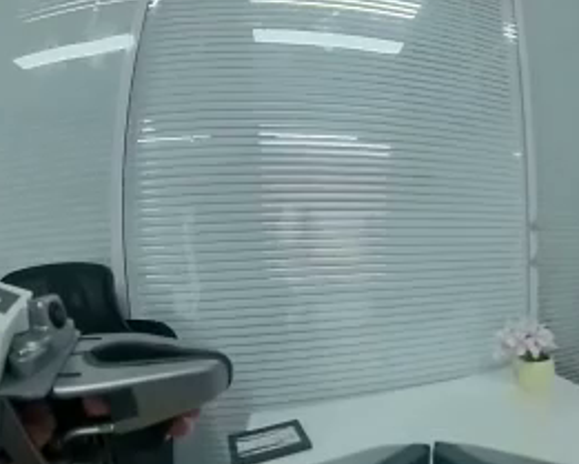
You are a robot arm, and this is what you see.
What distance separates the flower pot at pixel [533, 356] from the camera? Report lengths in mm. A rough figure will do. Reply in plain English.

The z-distance from the camera to the flower pot at pixel [533, 356] is 588 millimeters.

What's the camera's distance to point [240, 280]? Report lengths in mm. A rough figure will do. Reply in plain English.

The range from the camera to point [240, 280] is 817 millimeters.

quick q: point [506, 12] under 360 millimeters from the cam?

No.

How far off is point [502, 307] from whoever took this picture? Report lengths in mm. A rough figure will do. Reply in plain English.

Judging by eye, point [502, 307] is 764 millimeters from the camera.

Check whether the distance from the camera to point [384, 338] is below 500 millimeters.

No.

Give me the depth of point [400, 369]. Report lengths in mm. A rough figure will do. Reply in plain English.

Point [400, 369] has a depth from the camera of 772 millimeters.

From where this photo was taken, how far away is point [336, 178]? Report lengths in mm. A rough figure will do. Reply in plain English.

From the viewpoint of this photo, point [336, 178] is 817 millimeters away.

